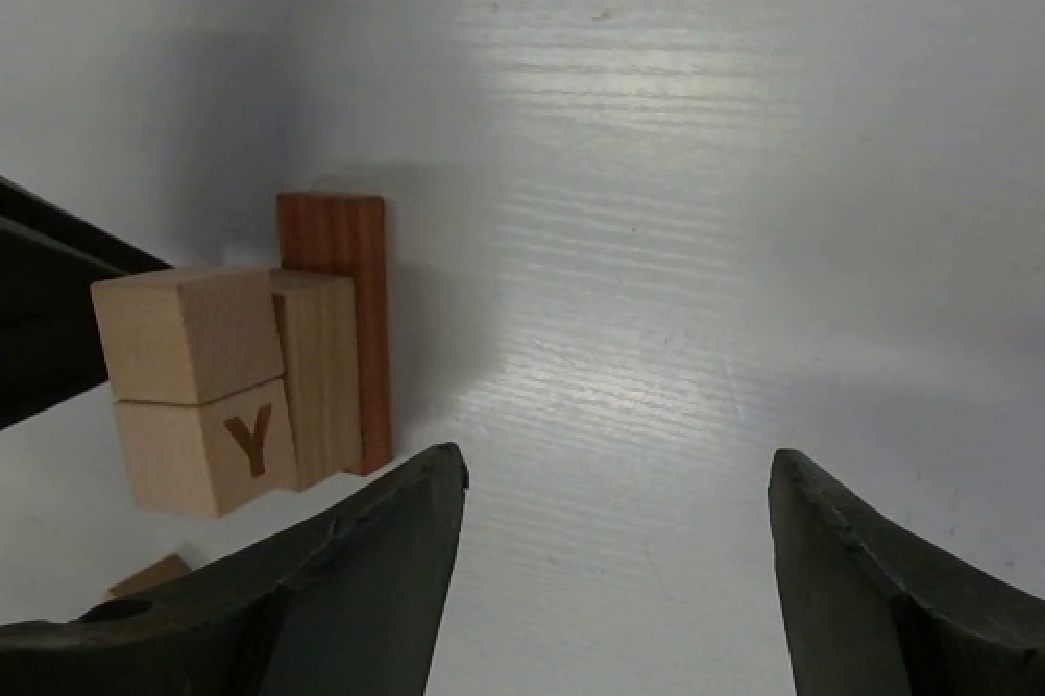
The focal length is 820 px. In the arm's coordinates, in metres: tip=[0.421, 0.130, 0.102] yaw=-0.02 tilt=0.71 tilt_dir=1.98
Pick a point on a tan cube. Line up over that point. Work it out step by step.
Tan cube: pixel (188, 334)
Going straight down, the gripper lands at: (733, 362)
Offset right in the image ≈ -0.113 m
Offset up in the image ≈ 0.016 m
Image right, in the arm's axes = (cos(yaw), sin(yaw)) = (cos(-0.02), sin(-0.02)) = (1.000, -0.020)
Image up, in the arm's axes = (-sin(yaw), cos(yaw)) = (0.020, 1.000)
Move = offset right · image right + offset up · image up = -0.113 · (1.000, -0.020) + 0.016 · (0.020, 1.000) = (-0.113, 0.018) m
New position = tip + move = (0.421, 0.130) + (-0.113, 0.018) = (0.308, 0.148) m
Distance to move = √((-0.113)² + 0.018²) = 0.114 m
Lined up to begin with (within 0.02 m)? 0.114 ≥ 0.02, so no
